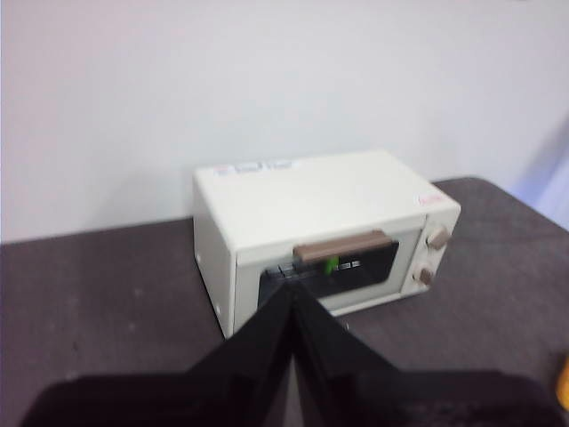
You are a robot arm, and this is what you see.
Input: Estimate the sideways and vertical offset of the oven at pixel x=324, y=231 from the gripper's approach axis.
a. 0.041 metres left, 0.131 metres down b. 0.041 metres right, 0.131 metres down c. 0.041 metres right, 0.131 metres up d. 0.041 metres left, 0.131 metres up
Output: b
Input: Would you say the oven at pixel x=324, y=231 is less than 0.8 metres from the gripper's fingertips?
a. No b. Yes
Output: b
